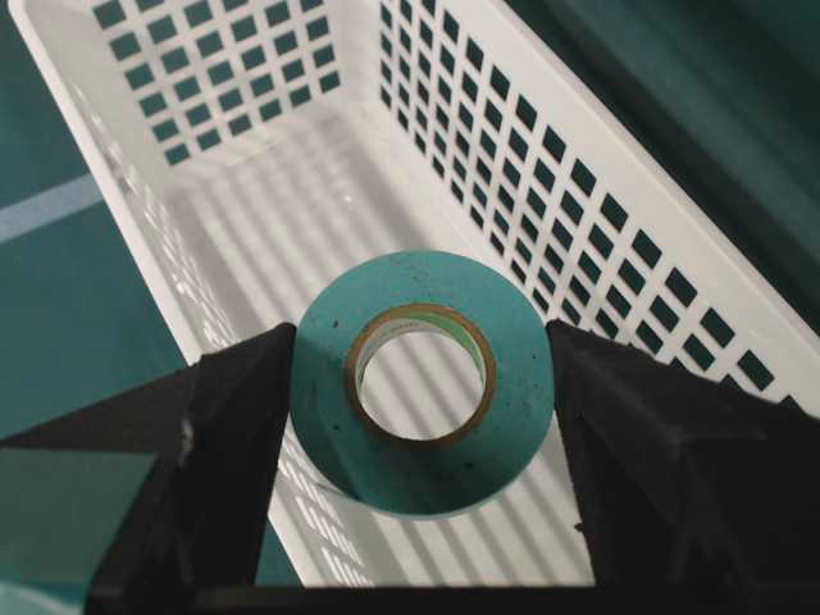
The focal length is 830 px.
Work out how far the white basket seen at (445, 133) is from the teal tape roll seen at (445, 294). (Unit: inches) Format: JSON
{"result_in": 7.5}
What's the distance to the teal tape roll seen at (445, 294) from the camera position? (Unit: inches) Format: JSON
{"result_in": 6.4}
what depth is the white basket at
(Unit: inches) Format: JSON
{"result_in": 13.4}
Please work out how wide the teal tape roll seen at (445, 294) is. (Unit: inches) Format: JSON
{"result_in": 1.9}
